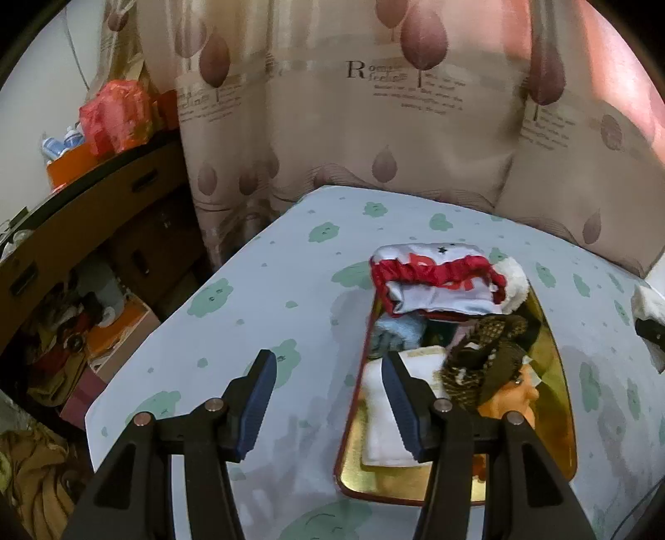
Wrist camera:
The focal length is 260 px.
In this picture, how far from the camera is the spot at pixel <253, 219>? 72.0 centimeters
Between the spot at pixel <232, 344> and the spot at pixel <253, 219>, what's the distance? 56.2 centimeters
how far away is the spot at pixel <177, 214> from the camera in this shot 67.2 centimeters
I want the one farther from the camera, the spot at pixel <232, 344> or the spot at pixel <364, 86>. the spot at pixel <364, 86>
